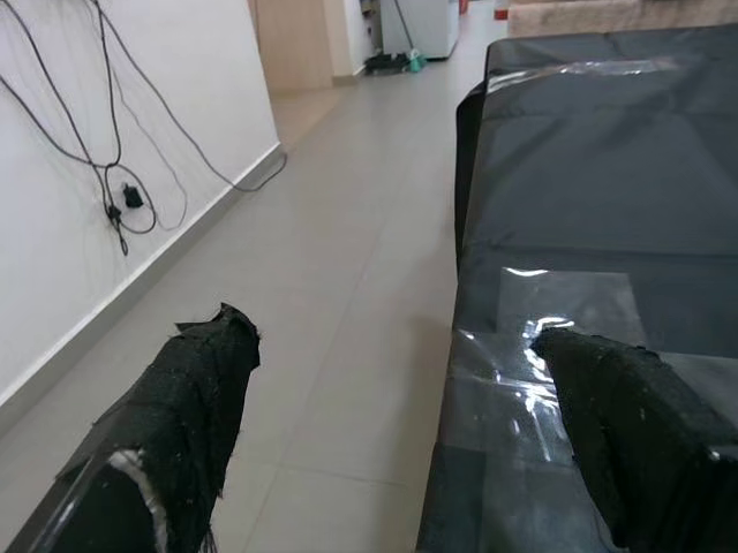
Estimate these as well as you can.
Now determine: the spot at pixel x=115, y=230 or the spot at pixel x=269, y=512, which is farther from the camera? Reply in plain English. The spot at pixel x=115, y=230.
which one closer to camera, the spot at pixel x=540, y=118 or the spot at pixel x=482, y=467? Reply in plain English. I'd say the spot at pixel x=482, y=467.
camera to the spot at pixel x=29, y=21 longer than camera to the spot at pixel x=482, y=423? Yes
